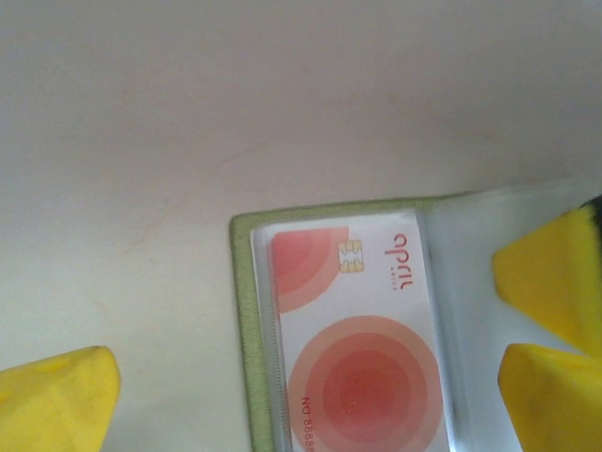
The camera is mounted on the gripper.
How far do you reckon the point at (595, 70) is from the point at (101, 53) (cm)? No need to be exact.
22

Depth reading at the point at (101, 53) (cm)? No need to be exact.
15

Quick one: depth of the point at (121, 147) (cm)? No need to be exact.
14

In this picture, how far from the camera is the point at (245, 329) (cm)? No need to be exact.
14

